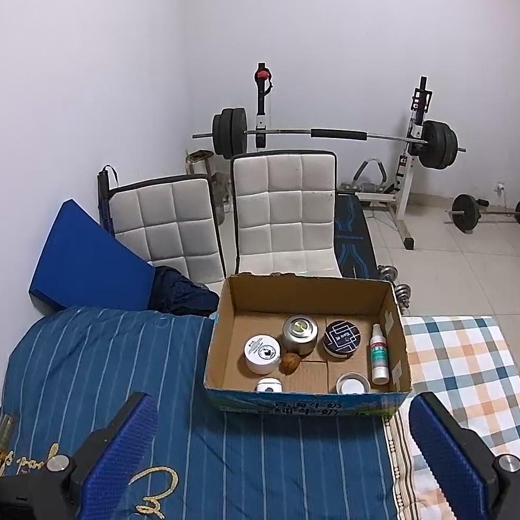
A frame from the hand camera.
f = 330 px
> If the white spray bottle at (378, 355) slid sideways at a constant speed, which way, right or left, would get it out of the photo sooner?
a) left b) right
b)
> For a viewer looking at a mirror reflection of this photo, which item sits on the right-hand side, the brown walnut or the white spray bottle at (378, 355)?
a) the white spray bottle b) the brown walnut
b)
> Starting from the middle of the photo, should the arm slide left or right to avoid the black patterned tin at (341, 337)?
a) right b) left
b)
